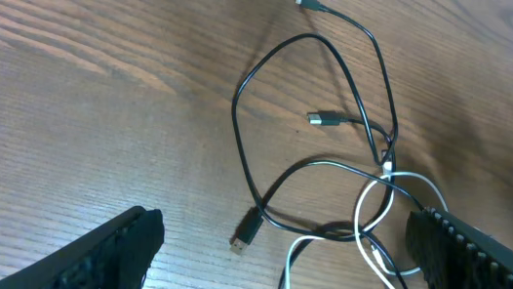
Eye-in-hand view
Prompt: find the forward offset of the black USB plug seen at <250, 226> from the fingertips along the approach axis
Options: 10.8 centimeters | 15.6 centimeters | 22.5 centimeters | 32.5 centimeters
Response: 15.6 centimeters

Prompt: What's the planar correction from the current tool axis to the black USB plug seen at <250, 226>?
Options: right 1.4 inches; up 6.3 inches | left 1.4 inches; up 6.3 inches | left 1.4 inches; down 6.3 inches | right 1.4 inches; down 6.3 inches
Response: left 1.4 inches; down 6.3 inches

